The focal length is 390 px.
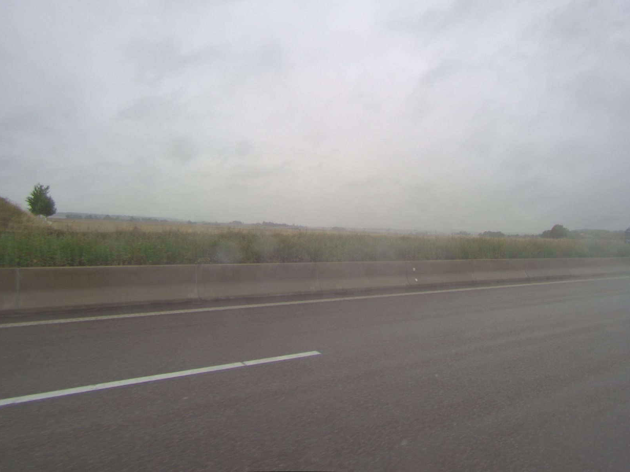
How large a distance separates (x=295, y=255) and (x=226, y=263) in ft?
7.53

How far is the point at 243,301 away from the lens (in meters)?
8.59

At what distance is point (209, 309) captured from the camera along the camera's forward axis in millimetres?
9285

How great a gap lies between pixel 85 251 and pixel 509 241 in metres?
16.8

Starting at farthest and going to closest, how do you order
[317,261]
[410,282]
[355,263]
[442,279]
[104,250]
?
[442,279] > [410,282] > [355,263] > [317,261] > [104,250]

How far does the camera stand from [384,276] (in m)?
12.5

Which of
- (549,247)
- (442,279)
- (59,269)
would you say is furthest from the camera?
(549,247)

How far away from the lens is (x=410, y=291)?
10633mm

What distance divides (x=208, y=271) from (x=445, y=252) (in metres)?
9.32

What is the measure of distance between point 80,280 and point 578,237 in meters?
23.9

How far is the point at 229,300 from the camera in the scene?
31.0ft

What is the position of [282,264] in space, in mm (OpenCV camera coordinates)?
(-904, 760, 10562)

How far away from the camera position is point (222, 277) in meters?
9.55

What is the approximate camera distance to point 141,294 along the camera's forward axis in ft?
27.5

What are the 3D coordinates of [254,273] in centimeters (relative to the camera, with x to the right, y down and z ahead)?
(-157, 93, 1003)

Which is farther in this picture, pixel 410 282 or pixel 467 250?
pixel 467 250

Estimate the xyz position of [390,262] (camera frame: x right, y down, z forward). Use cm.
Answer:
(245, 84, 1277)

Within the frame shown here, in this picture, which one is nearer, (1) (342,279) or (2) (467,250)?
(1) (342,279)

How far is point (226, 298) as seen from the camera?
9.33m

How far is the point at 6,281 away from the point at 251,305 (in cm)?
526

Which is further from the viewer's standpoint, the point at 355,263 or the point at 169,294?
the point at 355,263

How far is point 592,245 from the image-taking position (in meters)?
21.4

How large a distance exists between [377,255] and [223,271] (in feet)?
18.4
